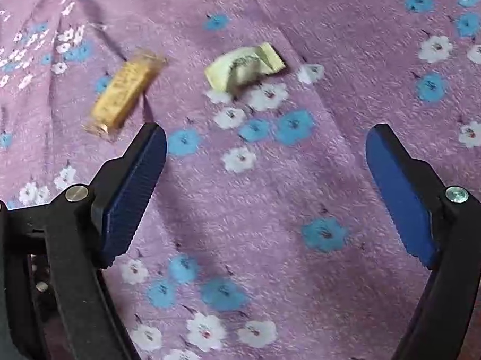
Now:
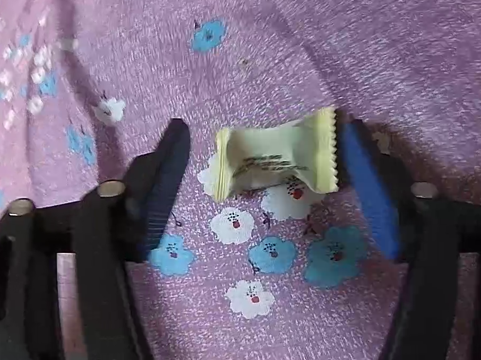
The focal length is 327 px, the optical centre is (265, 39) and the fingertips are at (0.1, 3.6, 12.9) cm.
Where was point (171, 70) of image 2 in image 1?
[190, 39]
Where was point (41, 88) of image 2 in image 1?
[65, 56]
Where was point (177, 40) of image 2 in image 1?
[194, 24]
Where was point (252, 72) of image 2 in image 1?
[245, 39]
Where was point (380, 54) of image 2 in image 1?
[320, 31]
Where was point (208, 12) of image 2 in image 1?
[216, 10]
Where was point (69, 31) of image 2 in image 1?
[97, 19]
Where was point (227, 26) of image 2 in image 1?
[229, 18]
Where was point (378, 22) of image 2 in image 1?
[321, 16]
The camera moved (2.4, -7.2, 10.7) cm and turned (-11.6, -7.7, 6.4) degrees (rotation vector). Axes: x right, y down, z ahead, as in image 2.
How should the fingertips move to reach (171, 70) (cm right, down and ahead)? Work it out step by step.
Same point in image 1: (190, 39)
Lens distortion: small
Corrected for the turn = (190, 39) rotated by (11.6, 7.7, -6.4) degrees = (231, -21)
Disparity in y = -21 - 70 = -91 px
Pixels from centre = -21 - 39 = -60 px
Depth = (focal length * move down - pixels from centre * move ahead) / disparity = (327 * (-7.2) - (-60) * 10.7) / (-91) = (-2354.4 - (-642)) / (-91) = -1712.4 / (-91) = 18.8 cm
Right of the camera: about -5.6 cm
Down from the camera: about 1.8 cm
From the fingertips = (right, down, depth) - fingertips = (-5.6, 1.8, 18.8) - (0.1, 3.6, 12.9) = (-5.7, -1.8, 5.9) cm
Between the fingers? no
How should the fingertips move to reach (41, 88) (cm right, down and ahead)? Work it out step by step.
Same point in image 1: (65, 56)
Lens distortion: too large to triangulate
Depth by eye: about 24.9 cm
Right of the camera: about -20.8 cm
Down from the camera: about 4.5 cm
From the fingertips = (right, down, depth) - fingertips = (-20.8, 4.5, 24.9) - (0.1, 3.6, 12.9) = (-20.9, 0.9, 12.0) cm
Between the fingers? no
